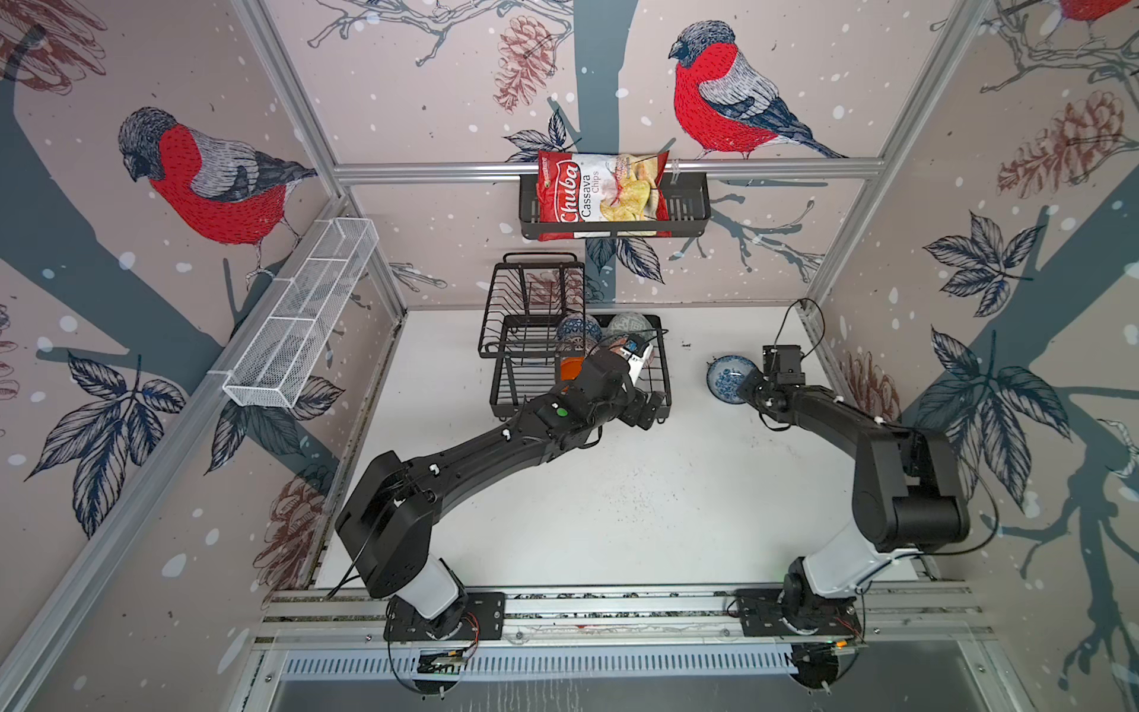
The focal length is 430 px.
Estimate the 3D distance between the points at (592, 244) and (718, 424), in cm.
55.9
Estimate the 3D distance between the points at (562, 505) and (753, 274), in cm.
82.6
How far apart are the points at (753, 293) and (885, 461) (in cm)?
85.1
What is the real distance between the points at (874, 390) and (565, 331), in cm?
75.5
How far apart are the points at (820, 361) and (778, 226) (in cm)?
37.2
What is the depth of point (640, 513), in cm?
86.4
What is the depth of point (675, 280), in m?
1.244
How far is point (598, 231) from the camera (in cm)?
92.8
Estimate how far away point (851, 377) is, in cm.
111.1
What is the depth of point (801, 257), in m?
1.183
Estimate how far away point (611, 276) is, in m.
1.229
